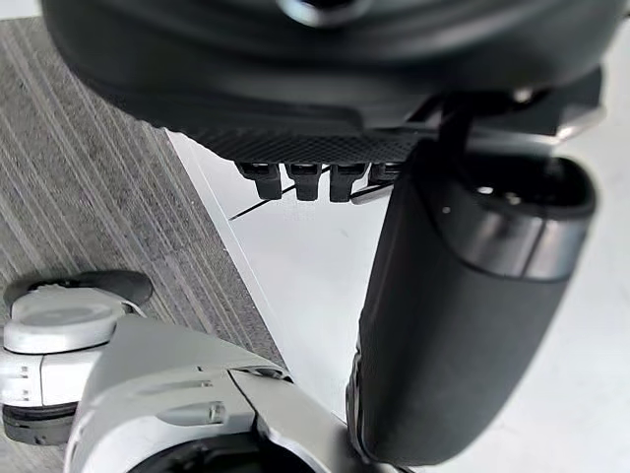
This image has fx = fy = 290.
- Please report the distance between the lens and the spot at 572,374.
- 6.0in.
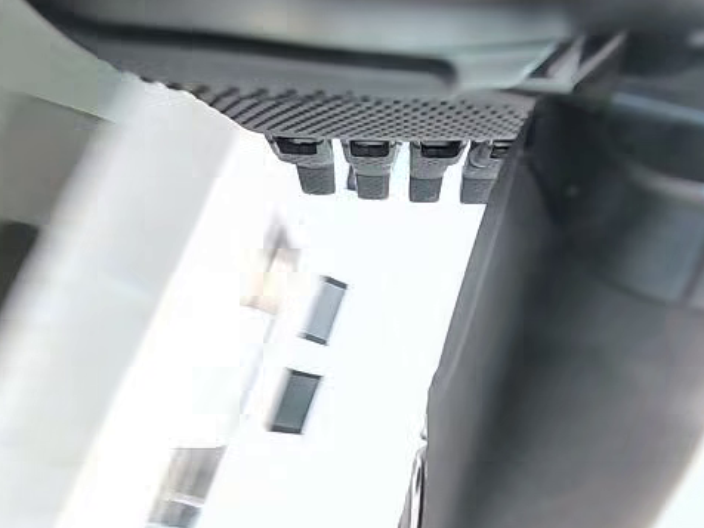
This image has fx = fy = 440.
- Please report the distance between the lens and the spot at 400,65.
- 2.0in.
